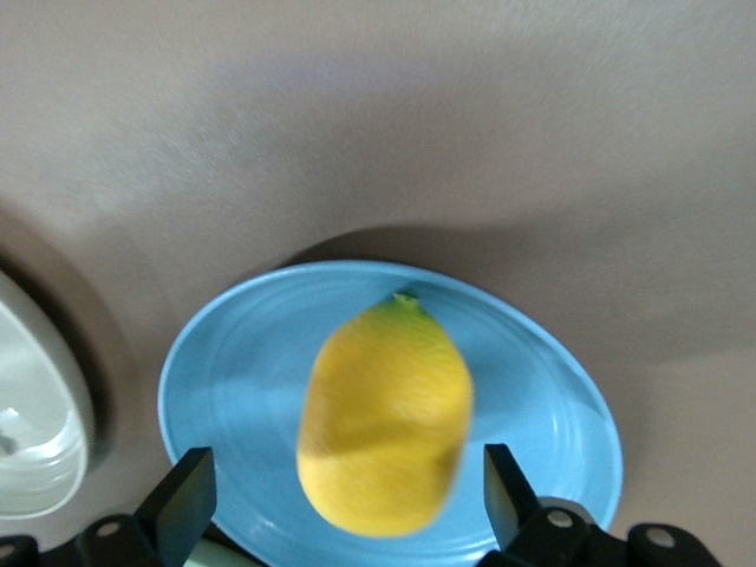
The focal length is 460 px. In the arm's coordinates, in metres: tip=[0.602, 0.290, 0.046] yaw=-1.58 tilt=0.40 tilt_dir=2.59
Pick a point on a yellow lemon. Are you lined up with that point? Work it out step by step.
Yellow lemon: pixel (385, 414)
Where the gripper would land: (350, 451)
Error right in the picture ≈ 0.013 m
Error up in the picture ≈ 0.020 m
Picture right, in the arm's axes = (cos(yaw), sin(yaw)) = (cos(-1.58), sin(-1.58)) = (-0.009, -1.000)
Picture up, in the arm's axes = (-sin(yaw), cos(yaw)) = (1.000, -0.009)
Move = error right × picture right + error up × picture up = 0.013 × (-0.009, -1.000) + 0.020 × (1.000, -0.009) = (0.020, -0.013) m
Goal = tip + move = (0.602, 0.290) + (0.020, -0.013) = (0.622, 0.277) m
Distance to move = √(0.020² + (-0.013)²) = 0.024 m
Lined up (within 0.02 m)? 0.024 ≥ 0.02, so no
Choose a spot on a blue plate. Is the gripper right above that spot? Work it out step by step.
Blue plate: pixel (223, 377)
Where the gripper would land: (350, 451)
Error right in the picture ≈ -0.075 m
Error up in the picture ≈ -0.011 m (measured parallel to the ground, though from here the point appears above the landing spot)
Picture right, in the arm's axes = (cos(yaw), sin(yaw)) = (cos(-1.58), sin(-1.58)) = (-0.009, -1.000)
Picture up, in the arm's axes = (-sin(yaw), cos(yaw)) = (1.000, -0.009)
Move = error right × picture right + error up × picture up = -0.075 × (-0.009, -1.000) + (-0.011) × (1.000, -0.009) = (-0.010, 0.075) m
Goal = tip + move = (0.602, 0.290) + (-0.010, 0.075) = (0.592, 0.365) m
Distance to move = √((-0.010)² + 0.075²) = 0.076 m
Lined up (within 0.02 m)? 0.076 ≥ 0.02, so no
